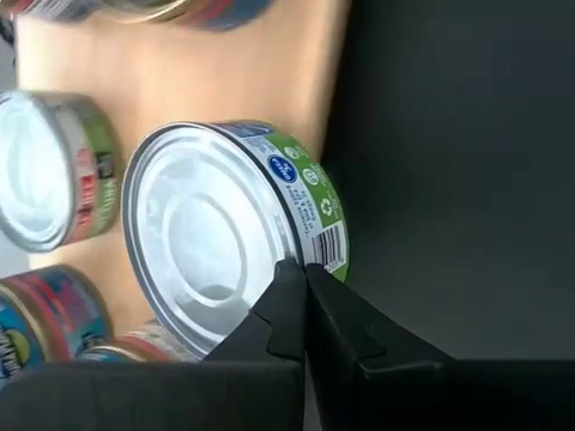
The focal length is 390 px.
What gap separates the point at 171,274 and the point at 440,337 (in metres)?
0.13

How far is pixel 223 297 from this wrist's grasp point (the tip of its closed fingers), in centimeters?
3.2

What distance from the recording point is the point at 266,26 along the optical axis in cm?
15.0

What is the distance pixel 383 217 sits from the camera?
0.19 metres

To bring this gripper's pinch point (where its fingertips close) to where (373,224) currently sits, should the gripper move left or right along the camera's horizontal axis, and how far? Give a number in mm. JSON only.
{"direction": "right", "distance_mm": 37}

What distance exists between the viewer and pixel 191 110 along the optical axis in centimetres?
17.6

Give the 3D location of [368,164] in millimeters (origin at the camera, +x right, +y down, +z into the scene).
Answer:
(38, -24, 187)

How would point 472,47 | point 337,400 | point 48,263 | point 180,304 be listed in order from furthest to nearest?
point 48,263
point 472,47
point 180,304
point 337,400

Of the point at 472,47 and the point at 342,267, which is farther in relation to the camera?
the point at 472,47

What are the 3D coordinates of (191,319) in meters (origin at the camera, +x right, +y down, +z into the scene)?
(-0.035, 0.037, 0.137)

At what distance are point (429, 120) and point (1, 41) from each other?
2.08 meters

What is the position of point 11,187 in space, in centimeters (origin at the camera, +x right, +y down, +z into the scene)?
(-14.9, -1.5, 19.9)

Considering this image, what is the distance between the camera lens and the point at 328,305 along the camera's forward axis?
0.08 m

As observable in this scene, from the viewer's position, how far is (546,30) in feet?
0.49

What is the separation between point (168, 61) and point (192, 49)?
0.050ft

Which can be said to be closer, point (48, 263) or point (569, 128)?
point (569, 128)

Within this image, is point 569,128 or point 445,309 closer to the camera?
point 569,128

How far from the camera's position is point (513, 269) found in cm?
16.9

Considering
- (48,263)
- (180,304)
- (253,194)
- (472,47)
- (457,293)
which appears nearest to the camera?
(253,194)

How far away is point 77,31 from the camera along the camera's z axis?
0.20 metres

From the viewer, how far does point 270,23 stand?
14.9 centimetres

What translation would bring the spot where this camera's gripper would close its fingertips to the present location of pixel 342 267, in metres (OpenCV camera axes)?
(0.014, -0.003, 0.022)

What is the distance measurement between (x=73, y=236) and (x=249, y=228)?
4.91 inches

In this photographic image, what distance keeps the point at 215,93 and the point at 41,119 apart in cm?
8.6

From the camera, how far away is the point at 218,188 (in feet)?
0.39

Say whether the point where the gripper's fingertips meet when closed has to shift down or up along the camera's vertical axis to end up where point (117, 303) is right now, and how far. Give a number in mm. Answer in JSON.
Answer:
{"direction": "down", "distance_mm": 33}

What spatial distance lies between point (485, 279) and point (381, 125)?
0.08 m
